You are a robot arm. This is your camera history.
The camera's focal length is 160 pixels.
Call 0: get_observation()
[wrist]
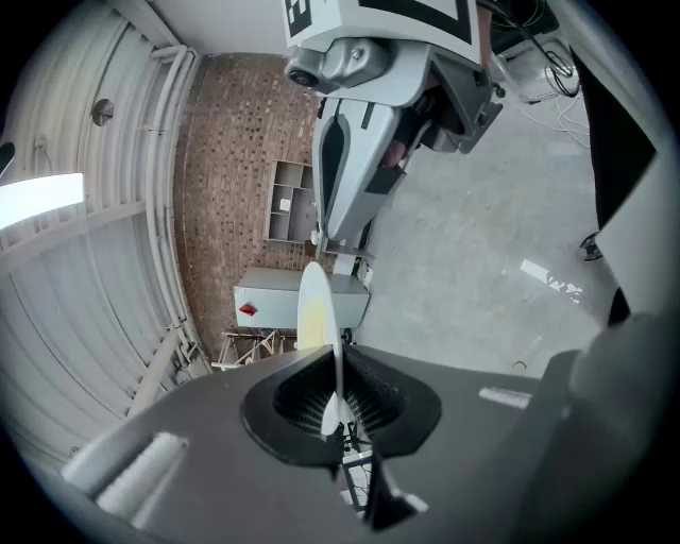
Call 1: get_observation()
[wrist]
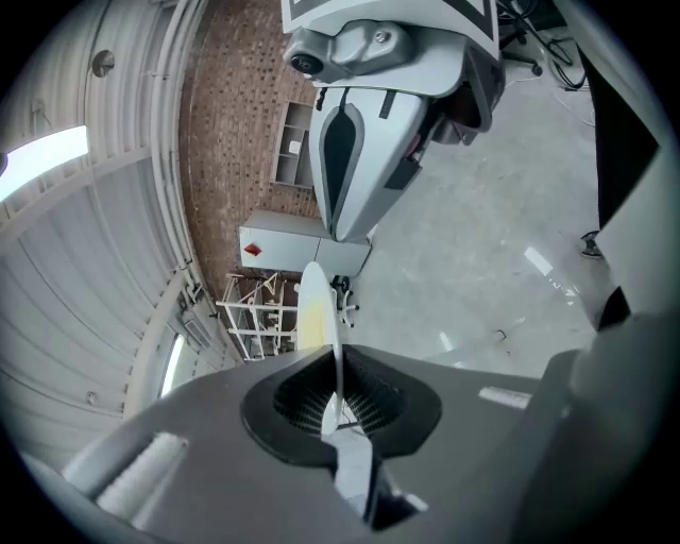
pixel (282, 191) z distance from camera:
1.79 meters.
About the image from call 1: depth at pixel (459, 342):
0.80 meters.
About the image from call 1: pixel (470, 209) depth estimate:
0.80 meters.
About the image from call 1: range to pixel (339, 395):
0.09 meters.
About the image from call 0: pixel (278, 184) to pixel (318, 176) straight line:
1.78 meters.
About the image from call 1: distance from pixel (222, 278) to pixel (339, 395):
3.18 meters.
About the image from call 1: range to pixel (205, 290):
2.53 meters.
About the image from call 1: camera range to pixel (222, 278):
2.53 meters.
